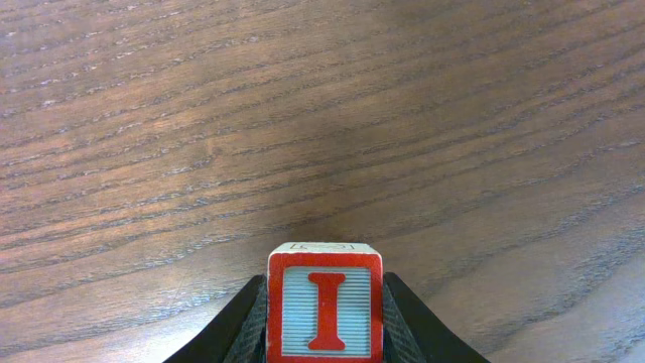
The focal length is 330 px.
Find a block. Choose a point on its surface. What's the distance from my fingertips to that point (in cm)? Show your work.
Where the fingertips would meet: at (318, 300), depth ~ 9.5 cm
Block: at (326, 273), depth ~ 8.1 cm
Forward = object depth - fingertip depth = 8.1 - 9.5 = -1.4 cm
Right of the fingertips ~ 0.2 cm
Down from the fingertips ~ -1.2 cm
Straight-line distance = sqrt(forward**2 + right**2 + down**2) = sqrt((-1.4)**2 + 0.2**2 + (-1.2)**2) = 1.9 cm
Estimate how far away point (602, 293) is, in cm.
11.2
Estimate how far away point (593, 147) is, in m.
0.117
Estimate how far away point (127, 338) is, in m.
0.112
